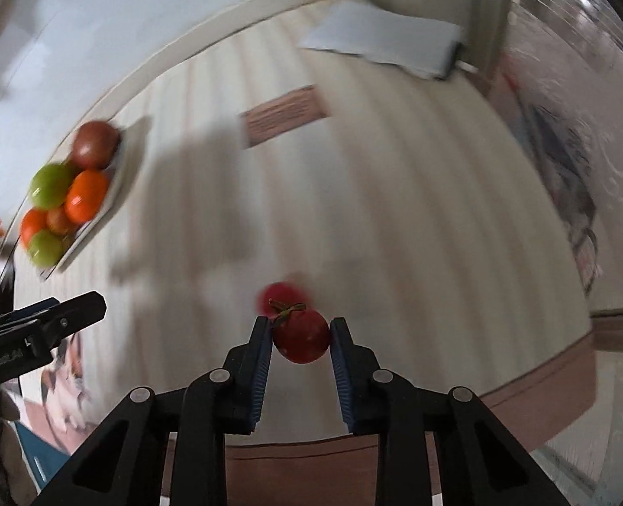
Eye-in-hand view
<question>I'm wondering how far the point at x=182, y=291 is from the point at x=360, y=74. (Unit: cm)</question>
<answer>24.3 centimeters</answer>
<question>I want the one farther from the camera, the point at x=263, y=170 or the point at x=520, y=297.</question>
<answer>The point at x=263, y=170</answer>
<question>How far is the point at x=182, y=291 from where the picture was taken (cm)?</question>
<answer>19.6 centimeters</answer>
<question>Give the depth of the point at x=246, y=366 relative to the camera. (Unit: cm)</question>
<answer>8.4 centimeters</answer>
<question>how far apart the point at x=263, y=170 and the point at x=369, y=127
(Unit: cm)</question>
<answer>8.9 centimeters</answer>
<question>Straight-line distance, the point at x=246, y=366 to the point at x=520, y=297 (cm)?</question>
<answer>16.1 centimeters</answer>
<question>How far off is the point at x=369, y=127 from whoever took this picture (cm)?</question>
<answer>18.5 centimeters</answer>
